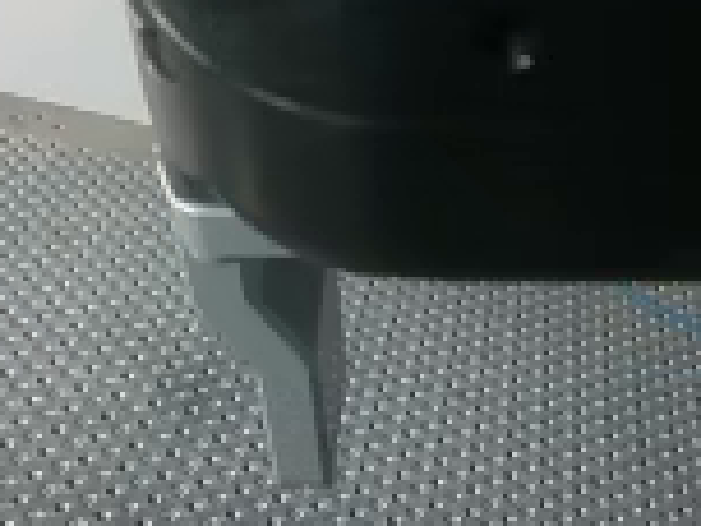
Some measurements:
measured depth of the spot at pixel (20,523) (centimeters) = 67.3
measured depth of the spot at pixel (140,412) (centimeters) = 76.6
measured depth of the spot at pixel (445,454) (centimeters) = 77.5
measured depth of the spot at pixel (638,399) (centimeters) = 85.9
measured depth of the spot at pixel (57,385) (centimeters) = 77.5
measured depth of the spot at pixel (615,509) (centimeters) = 75.3
